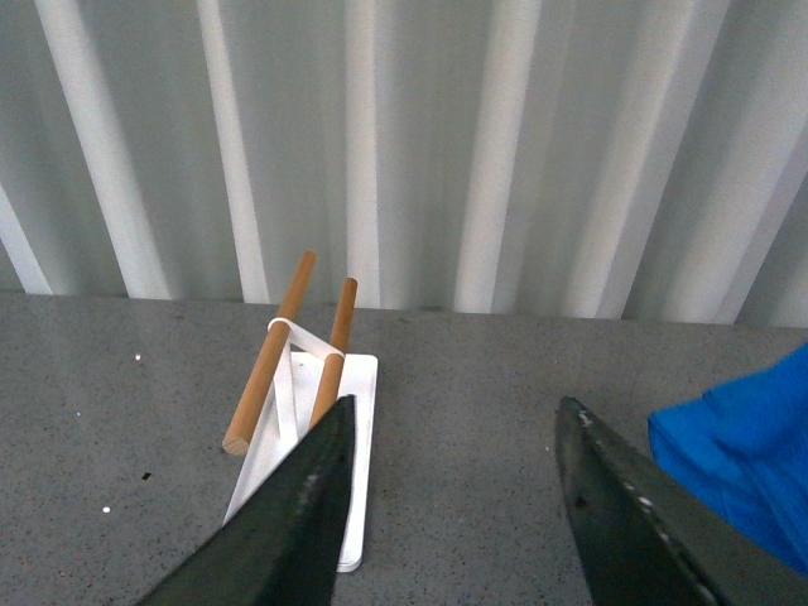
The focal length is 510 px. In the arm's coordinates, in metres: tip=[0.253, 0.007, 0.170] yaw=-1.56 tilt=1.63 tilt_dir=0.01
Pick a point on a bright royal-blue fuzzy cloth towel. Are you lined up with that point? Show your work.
Bright royal-blue fuzzy cloth towel: at (734, 445)
Going straight down, the gripper lands: below the image
Offset right in the image ≈ 0.229 m
Offset up in the image ≈ 0.188 m
Image right, in the arm's axes = (cos(yaw), sin(yaw)) = (cos(-1.56), sin(-1.56)) = (0.011, -1.000)
Image up, in the arm's axes = (-sin(yaw), cos(yaw)) = (1.000, 0.011)
Move = offset right × image right + offset up × image up = 0.229 × (0.011, -1.000) + 0.188 × (1.000, 0.011) = (0.191, -0.227) m
Target = tip + move = (0.253, 0.007) + (0.191, -0.227) = (0.444, -0.220) m
Distance to move = √(0.191² + (-0.227)²) = 0.297 m
Lined up (within 0.02 m)? 0.297 ≥ 0.02, so no
